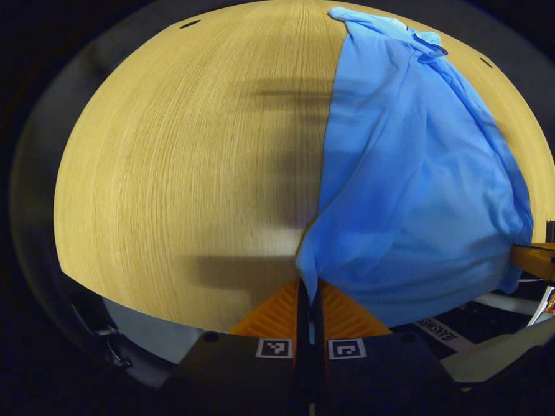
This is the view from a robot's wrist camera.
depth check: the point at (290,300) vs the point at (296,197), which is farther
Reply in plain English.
That would be the point at (296,197).
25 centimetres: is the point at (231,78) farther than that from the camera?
No.
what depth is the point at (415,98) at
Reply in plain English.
Roughly 14.5 centimetres.
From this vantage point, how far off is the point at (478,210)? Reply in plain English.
The camera is 12.8 centimetres from the point at (478,210).
